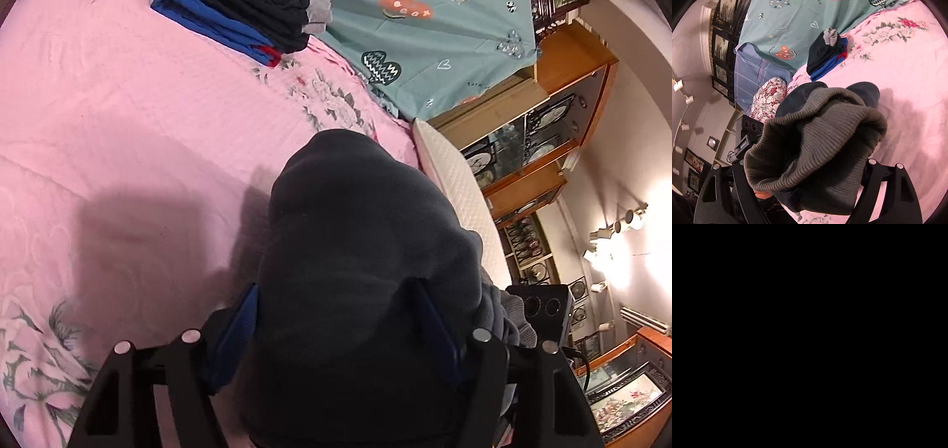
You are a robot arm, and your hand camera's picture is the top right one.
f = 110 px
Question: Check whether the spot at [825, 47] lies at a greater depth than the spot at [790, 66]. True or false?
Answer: false

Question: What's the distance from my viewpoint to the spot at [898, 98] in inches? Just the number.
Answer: 5.4

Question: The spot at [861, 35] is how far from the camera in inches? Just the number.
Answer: 12.3

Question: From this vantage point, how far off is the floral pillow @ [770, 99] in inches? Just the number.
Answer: 30.7

